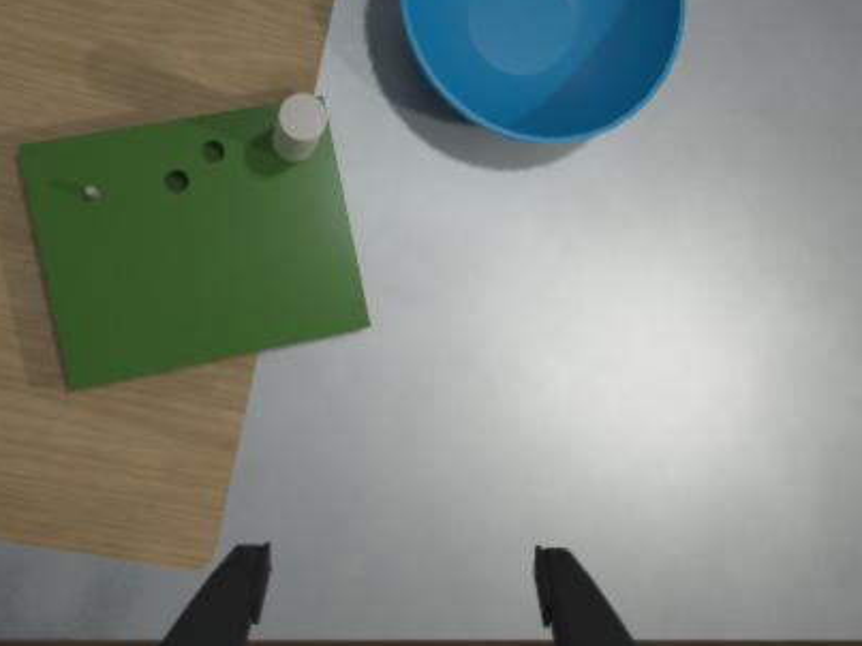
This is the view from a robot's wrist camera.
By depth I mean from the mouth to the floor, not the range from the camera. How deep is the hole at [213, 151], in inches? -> about 0.4 inches
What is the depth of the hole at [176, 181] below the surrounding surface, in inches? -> about 0.5 inches
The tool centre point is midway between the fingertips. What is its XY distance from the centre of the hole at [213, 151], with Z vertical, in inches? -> about 5.3 inches
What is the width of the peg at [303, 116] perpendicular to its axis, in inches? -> about 0.9 inches
